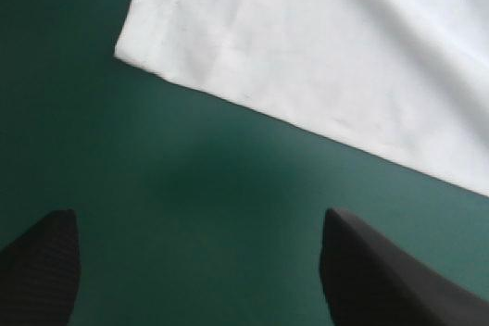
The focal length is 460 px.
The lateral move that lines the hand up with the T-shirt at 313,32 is 0.06 metres right.
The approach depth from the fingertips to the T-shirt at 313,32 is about 0.13 metres.
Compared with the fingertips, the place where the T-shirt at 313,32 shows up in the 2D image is higher.
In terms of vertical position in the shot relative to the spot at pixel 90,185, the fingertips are further down.
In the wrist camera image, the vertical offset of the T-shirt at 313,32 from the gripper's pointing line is 0.03 metres up.
